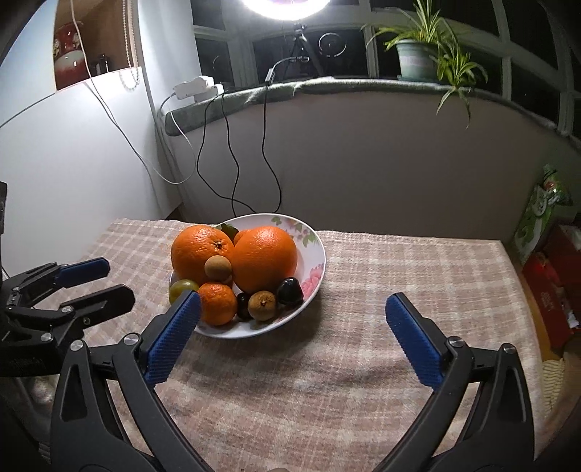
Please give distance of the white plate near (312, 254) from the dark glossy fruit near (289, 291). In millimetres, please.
65
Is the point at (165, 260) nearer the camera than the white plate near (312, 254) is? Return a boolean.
False
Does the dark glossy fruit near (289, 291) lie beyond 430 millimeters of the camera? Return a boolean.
False
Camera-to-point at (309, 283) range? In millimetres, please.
210
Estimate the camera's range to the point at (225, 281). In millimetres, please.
195
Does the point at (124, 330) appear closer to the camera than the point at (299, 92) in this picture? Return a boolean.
True
